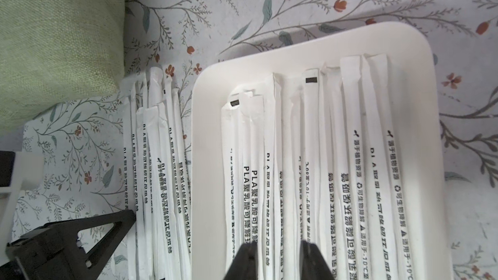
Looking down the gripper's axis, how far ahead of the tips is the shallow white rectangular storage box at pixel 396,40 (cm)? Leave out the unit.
10.3
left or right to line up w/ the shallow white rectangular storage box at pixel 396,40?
right
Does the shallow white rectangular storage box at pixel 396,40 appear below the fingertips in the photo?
no
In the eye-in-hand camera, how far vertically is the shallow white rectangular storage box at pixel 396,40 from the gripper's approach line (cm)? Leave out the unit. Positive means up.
+6.9
